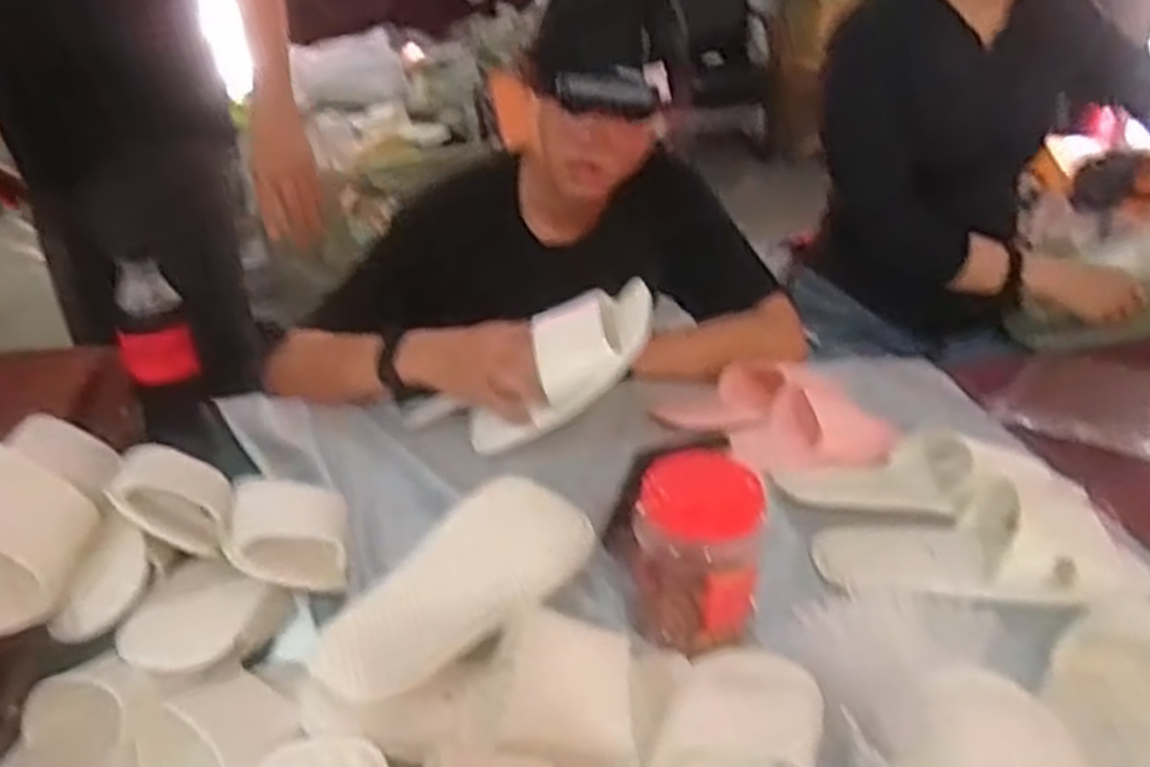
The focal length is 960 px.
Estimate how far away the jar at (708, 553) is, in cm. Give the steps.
Edge pixels: (699, 448), (699, 655)
Actual size across the view ≈ 15.7 cm
Size in the image = 655 - 448 = 207 px
Depth = focal length · actual size / size in the image = 960 · 15.7 / 207 = 72.8 cm
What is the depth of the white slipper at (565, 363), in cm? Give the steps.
Edge pixels: (470, 438), (651, 294)
Actual size across the view ≈ 22.1 cm
Size in the image = √((651 - 470)² + (438 - 294)²) = 231 px
Depth = focal length · actual size / size in the image = 960 · 22.1 / 231 = 91.8 cm
